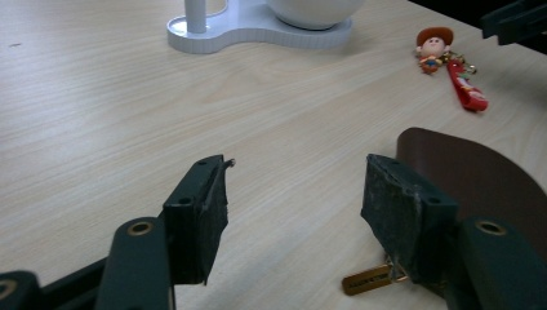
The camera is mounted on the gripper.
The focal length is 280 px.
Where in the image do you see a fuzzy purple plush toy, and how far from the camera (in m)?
no fuzzy purple plush toy in this image
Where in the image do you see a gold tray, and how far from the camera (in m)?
not in view
